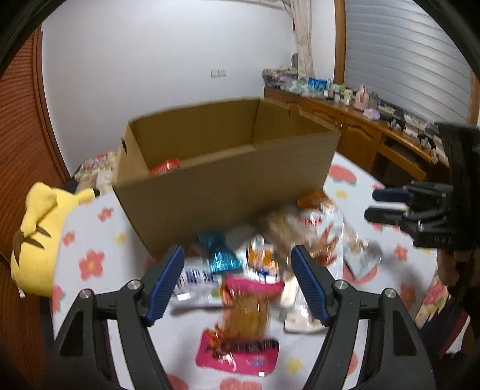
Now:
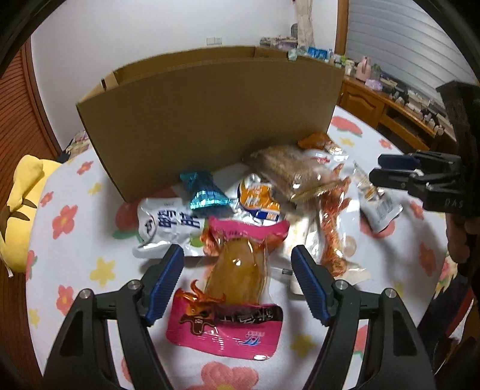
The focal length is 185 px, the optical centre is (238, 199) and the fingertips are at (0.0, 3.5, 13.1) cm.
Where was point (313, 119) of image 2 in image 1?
[312, 180]
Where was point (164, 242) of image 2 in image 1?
[191, 294]
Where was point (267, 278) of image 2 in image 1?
[268, 321]
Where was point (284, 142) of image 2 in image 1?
[285, 202]
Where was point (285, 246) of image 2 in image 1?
[282, 298]
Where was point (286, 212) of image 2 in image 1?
[283, 270]
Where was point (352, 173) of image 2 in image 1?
[341, 231]
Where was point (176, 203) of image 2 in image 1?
[198, 262]
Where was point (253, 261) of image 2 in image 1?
[259, 309]
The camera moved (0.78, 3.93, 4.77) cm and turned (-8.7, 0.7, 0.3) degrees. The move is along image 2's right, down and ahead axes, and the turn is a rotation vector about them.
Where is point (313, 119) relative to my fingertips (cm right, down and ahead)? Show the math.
In image 1: (312, 180)
Lens distortion: too large to triangulate
Depth ≈ 22.3 cm
Right of the camera ≈ 10.4 cm
Down from the camera ≈ -10.9 cm
Offset = (right, down, depth) - fingertips = (10.4, -10.9, 22.3) - (0.0, 3.5, 13.1) = (10.4, -14.4, 9.2) cm
Between the fingers? no
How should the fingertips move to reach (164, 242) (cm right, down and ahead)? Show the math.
In image 1: (191, 294)
Lens distortion: large, but it has little effect on this depth
Without the rotation = (191, 294) rotated by (8.7, -0.7, -0.3) degrees = (192, 261)
Shift in x = 192 - 164 = 28 px
Pixels from centre = 192 - 238 = -46 px
Depth = (focal length × move right - pixels from centre × move ahead) / shift = (185 × 0.78 - (-46) × 4.77) / 28 = (144.3 - (-219.42)) / 28 = 363.72 / 28 = 13.0 cm
Right of the camera ≈ -5.7 cm
Down from the camera ≈ 3.3 cm
Offset = (right, down, depth) - fingertips = (-5.7, 3.3, 13.0) - (0.0, 3.5, 13.1) = (-5.7, -0.2, -0.1) cm
Between the fingers? no
